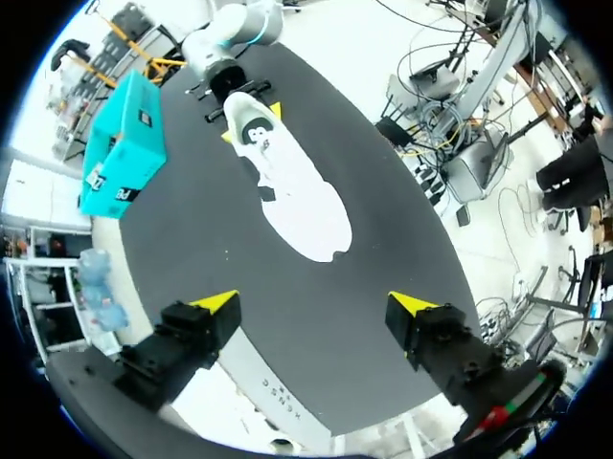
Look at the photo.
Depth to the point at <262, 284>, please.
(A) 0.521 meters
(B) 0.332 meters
(B)
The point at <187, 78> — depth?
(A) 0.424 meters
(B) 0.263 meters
(A)
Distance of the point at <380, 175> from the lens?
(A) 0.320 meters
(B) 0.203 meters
(A)
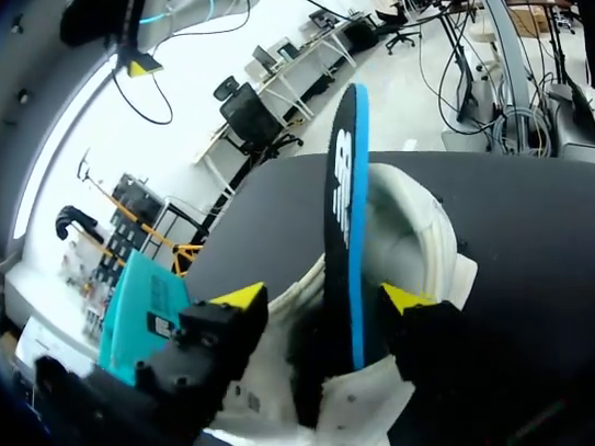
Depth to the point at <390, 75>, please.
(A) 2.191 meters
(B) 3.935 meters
(A)
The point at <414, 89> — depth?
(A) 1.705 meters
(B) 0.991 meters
(A)
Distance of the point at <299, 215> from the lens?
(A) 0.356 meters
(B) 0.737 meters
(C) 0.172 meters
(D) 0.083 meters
(A)
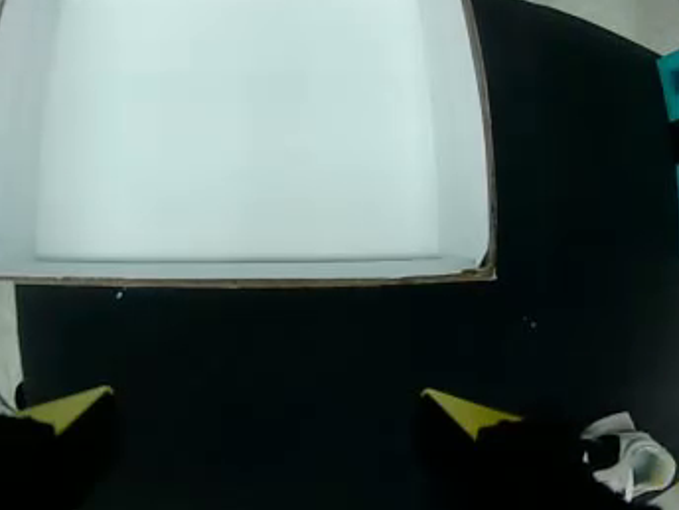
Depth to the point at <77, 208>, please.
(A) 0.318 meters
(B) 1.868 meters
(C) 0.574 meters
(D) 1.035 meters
(A)
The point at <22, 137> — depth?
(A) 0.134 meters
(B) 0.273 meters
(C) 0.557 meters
(B)
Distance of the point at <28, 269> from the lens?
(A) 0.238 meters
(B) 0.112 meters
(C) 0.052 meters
(A)
